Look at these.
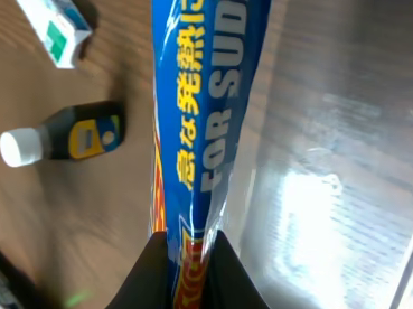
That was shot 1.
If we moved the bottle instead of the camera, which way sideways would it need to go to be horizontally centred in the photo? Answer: right
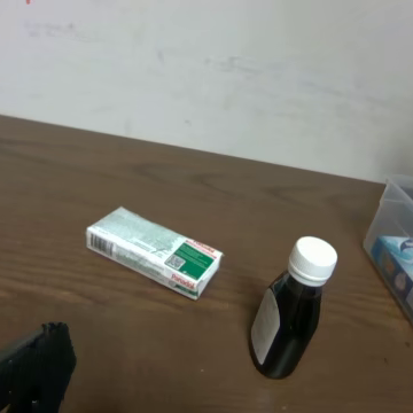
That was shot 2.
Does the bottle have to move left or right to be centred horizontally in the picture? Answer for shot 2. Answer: left
